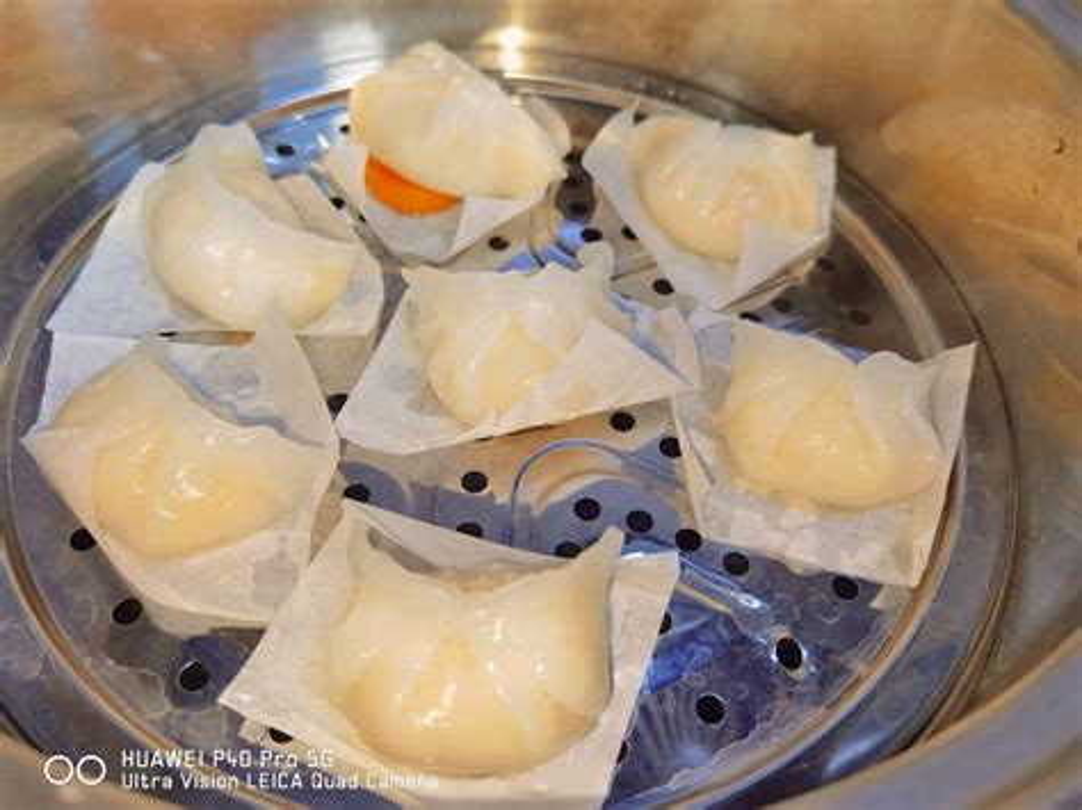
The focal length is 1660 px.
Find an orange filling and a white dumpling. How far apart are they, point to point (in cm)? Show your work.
Orange filling: pixel (402, 192), depth ≈ 46.5 cm
White dumpling: pixel (475, 662), depth ≈ 36.1 cm
Gap in the image plane ≈ 11.8 cm
Depth gap = 46.5 - 36.1 = 10.4 cm
Distance = sqrt(gap in the image plane^2 + depth gap^2) = sqrt(11.8^2 + 10.4^2) = 15.7 cm
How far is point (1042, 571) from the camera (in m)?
0.411
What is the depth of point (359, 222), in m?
0.468
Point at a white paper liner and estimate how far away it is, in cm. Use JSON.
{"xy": [551, 402], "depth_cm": 41.4}
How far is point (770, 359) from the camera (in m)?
0.415
